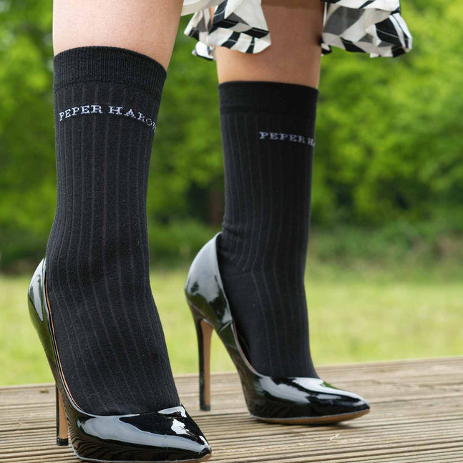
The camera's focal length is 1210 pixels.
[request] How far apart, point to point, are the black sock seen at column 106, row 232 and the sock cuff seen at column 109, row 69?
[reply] approx. 14 centimeters
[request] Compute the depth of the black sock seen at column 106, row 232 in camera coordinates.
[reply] approx. 104 centimeters
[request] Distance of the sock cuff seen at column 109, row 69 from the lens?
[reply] approx. 104 centimeters
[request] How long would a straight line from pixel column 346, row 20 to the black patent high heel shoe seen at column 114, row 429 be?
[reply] approx. 55 centimeters
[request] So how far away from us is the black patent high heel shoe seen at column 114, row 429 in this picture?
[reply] approx. 100 centimeters
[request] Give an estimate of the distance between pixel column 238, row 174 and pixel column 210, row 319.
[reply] approx. 16 centimeters
